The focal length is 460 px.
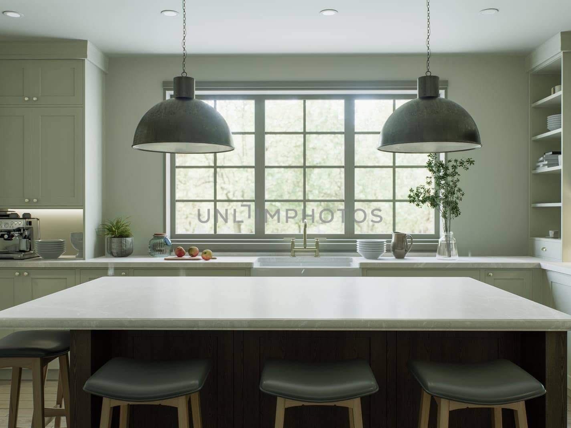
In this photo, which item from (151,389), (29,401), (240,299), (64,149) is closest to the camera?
(151,389)

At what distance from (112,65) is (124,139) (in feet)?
2.30

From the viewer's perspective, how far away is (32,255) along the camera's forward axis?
396 cm

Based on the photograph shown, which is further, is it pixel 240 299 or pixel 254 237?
pixel 254 237

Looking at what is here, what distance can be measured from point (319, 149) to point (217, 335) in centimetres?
273

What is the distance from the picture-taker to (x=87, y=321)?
5.86 feet

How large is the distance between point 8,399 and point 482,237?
411 centimetres

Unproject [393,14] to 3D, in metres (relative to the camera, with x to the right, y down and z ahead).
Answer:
(0.79, -1.47, 3.39)

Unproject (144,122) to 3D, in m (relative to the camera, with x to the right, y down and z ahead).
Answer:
(-0.61, -0.39, 1.99)

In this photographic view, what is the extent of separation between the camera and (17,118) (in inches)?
155

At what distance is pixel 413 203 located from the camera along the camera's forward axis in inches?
175

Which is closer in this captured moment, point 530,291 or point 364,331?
point 364,331

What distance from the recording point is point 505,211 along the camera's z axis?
14.1ft

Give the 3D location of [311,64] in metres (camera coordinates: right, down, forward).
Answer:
(0.25, -1.40, 4.32)

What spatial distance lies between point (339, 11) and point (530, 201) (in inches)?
97.7

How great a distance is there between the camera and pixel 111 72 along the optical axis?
14.3 ft

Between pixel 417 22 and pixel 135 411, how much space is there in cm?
324

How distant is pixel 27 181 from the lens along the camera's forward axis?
3.95 m

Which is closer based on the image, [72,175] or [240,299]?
[240,299]

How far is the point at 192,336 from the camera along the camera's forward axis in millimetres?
2155

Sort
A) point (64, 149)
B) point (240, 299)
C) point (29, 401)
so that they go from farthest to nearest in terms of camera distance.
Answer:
1. point (64, 149)
2. point (29, 401)
3. point (240, 299)

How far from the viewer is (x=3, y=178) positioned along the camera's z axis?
3.94 m

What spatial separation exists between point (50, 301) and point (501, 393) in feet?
6.31
